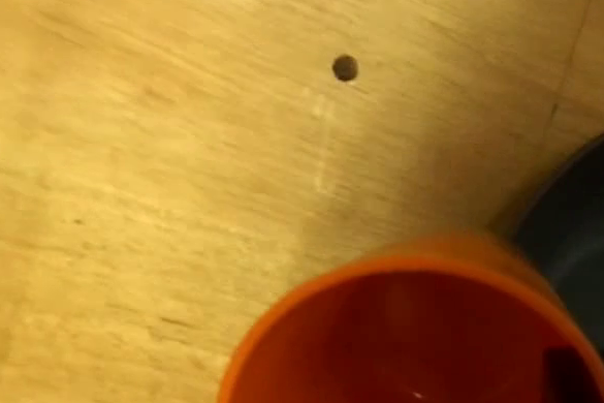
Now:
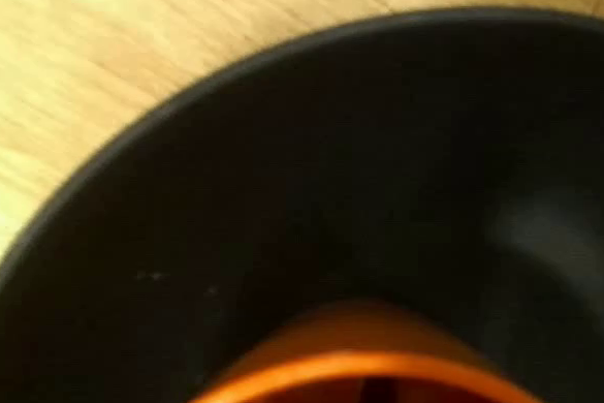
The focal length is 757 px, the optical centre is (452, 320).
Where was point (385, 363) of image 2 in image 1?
moved
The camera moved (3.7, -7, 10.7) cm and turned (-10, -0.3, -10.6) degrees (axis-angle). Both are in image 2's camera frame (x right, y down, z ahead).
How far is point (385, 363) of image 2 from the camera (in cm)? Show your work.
In image 1: it moved, so can't triangulate
Estimated depth ≈ 10.8 cm
